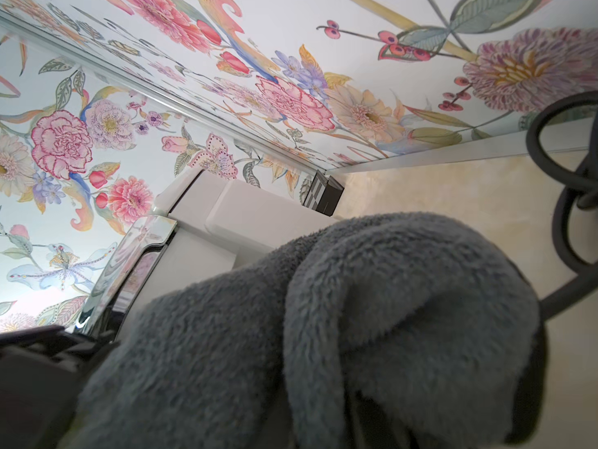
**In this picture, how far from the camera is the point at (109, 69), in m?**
0.779 m

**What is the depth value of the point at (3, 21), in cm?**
72.9 cm

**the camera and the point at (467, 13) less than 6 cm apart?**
nope

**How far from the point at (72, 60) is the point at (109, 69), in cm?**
8.7 cm

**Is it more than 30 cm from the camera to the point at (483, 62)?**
nope

